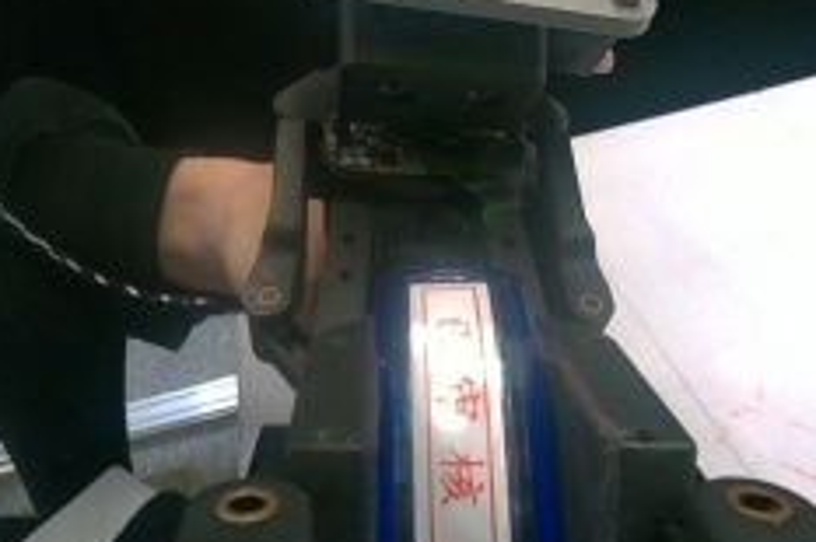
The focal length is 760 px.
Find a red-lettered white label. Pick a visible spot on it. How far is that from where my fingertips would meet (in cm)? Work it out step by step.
Where the fingertips would meet: at (447, 386), depth ≈ 11.2 cm
Red-lettered white label: at (464, 536), depth ≈ 8.3 cm
Ahead = object depth - fingertip depth = 8.3 - 11.2 = -2.9 cm
Right of the fingertips ≈ 0.0 cm
Down from the fingertips ≈ 1.5 cm
Total distance = √(ahead² + right² + down²) = √((-2.9)² + 0.0² + 1.5²) = 3.3 cm
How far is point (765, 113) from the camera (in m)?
0.498
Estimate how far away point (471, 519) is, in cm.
8.4
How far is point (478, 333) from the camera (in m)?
0.094
